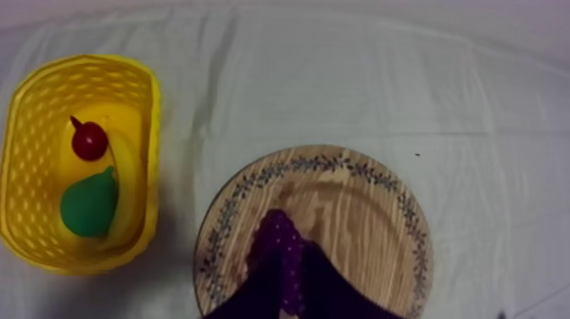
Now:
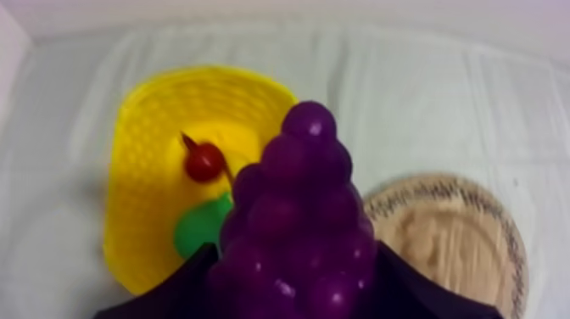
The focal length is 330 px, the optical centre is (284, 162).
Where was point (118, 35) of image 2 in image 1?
[31, 31]
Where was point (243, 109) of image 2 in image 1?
[124, 91]
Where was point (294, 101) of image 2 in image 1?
[159, 78]
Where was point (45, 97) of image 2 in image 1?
out of view
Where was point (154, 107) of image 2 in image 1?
[45, 92]
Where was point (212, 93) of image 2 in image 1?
[95, 77]
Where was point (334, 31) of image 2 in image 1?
[222, 14]
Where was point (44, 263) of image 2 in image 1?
out of view
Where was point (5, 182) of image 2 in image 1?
out of view
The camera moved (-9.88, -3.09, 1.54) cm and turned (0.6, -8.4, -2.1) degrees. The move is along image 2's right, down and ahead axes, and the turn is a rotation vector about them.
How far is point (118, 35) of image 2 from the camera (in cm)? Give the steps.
In image 1: (31, 31)
Lens distortion: too large to triangulate
Depth ≈ 47.1 cm
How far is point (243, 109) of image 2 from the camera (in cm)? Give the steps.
In image 1: (124, 91)
Lens distortion: too large to triangulate
Depth ≈ 40.6 cm
